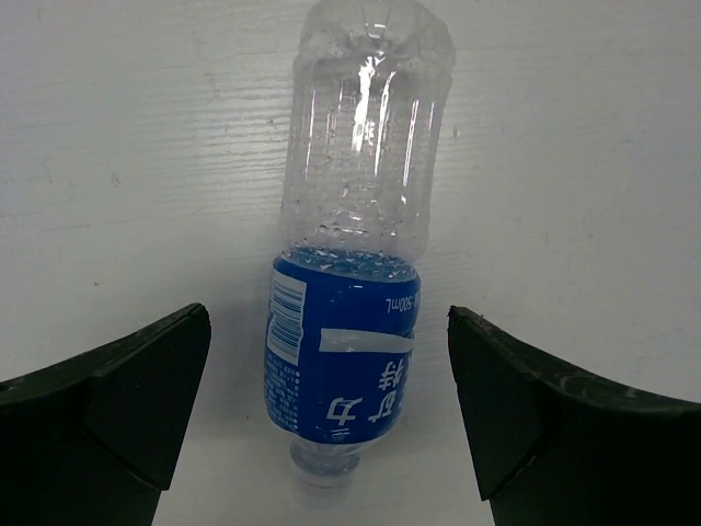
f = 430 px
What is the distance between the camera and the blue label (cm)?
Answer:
15.6 centimetres
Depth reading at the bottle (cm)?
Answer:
20.3 centimetres
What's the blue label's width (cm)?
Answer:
5.7 centimetres
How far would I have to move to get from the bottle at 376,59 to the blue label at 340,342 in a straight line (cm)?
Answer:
13.5 centimetres
